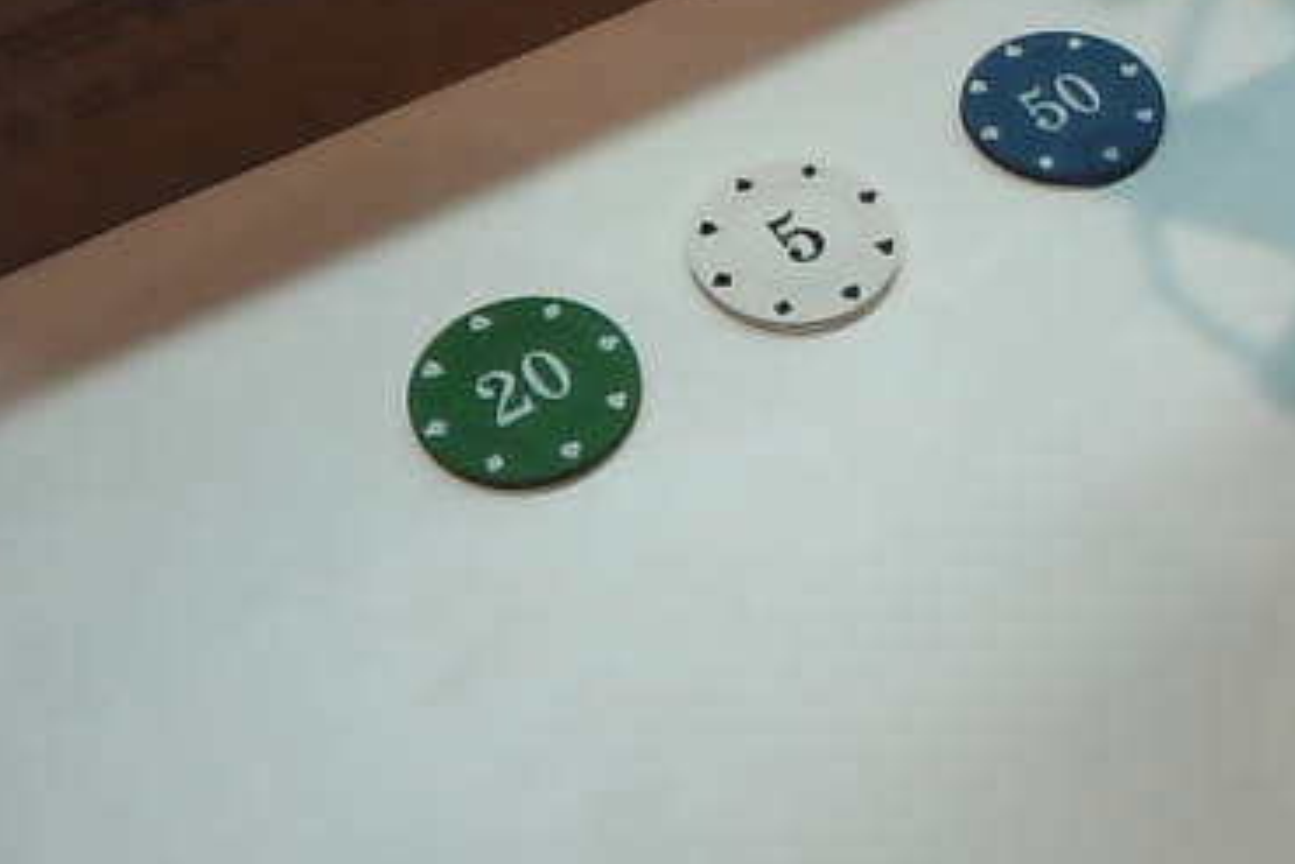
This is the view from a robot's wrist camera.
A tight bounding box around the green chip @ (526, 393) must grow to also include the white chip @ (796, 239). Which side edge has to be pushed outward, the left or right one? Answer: right
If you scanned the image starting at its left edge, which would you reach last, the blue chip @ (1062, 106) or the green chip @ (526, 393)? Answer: the blue chip
